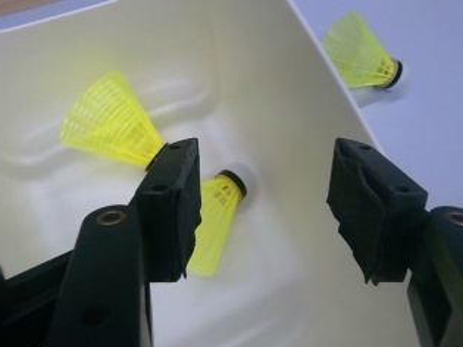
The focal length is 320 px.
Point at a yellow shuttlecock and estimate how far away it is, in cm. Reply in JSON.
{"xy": [224, 190], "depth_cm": 22.1}
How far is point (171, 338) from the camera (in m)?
0.217
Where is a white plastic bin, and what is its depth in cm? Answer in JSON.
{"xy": [221, 62], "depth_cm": 23.8}
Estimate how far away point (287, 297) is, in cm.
23.4
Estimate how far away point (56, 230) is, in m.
0.227
